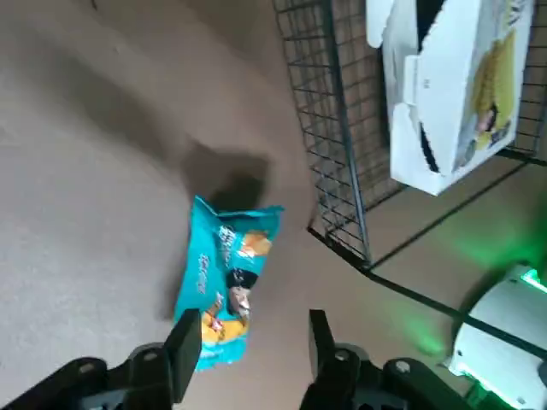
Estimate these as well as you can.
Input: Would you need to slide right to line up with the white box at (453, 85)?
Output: Yes
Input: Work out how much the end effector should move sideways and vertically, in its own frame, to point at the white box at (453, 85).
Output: 10.5 cm right and 11.6 cm up
